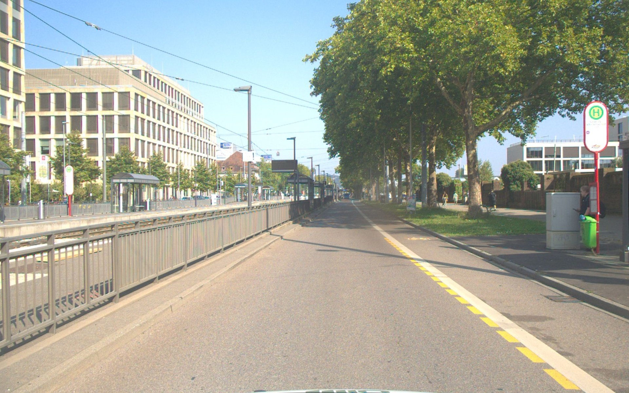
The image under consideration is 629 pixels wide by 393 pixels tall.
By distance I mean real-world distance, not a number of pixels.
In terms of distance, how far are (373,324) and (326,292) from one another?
213 centimetres

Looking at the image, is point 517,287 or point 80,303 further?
point 517,287

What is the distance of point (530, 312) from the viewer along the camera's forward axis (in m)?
7.43

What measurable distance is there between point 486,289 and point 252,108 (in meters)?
10.2

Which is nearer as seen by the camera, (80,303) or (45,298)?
(45,298)

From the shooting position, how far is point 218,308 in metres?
7.37

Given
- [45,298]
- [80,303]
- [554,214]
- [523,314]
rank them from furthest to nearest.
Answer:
[554,214], [523,314], [80,303], [45,298]

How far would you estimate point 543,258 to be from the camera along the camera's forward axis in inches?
499

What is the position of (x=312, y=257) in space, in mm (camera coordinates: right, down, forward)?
(-200, 1581, 13614)

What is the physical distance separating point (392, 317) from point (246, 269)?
494 centimetres

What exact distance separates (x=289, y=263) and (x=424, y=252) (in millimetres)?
4834

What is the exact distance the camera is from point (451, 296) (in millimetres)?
8493

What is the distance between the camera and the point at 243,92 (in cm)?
1700

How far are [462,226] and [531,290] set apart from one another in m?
14.7

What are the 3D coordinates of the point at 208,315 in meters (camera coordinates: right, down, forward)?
(-1.43, 1.50, 6.81)

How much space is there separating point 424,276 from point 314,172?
1640 inches

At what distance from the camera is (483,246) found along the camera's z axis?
16.2 meters

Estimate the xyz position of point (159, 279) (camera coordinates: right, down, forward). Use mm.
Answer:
(-2410, 1237, 7973)

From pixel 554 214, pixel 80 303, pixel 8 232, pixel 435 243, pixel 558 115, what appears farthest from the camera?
pixel 558 115

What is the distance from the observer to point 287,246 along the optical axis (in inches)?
646

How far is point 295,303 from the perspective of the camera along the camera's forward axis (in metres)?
7.81

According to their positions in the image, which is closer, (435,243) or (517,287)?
(517,287)

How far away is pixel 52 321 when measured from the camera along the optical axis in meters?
5.48
